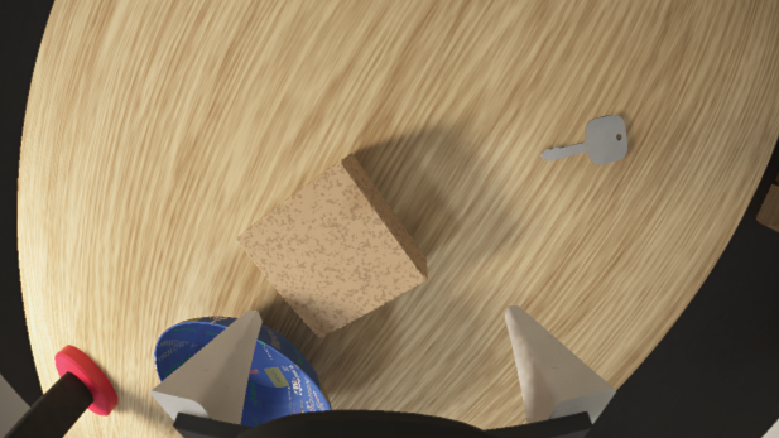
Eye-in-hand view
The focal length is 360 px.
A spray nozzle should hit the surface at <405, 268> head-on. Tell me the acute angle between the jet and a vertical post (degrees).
0

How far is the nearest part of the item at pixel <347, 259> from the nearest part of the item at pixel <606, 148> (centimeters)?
8

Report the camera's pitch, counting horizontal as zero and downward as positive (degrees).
71

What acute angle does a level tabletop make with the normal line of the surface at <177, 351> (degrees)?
31

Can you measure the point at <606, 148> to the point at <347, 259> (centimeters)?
15

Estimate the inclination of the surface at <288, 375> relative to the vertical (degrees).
90

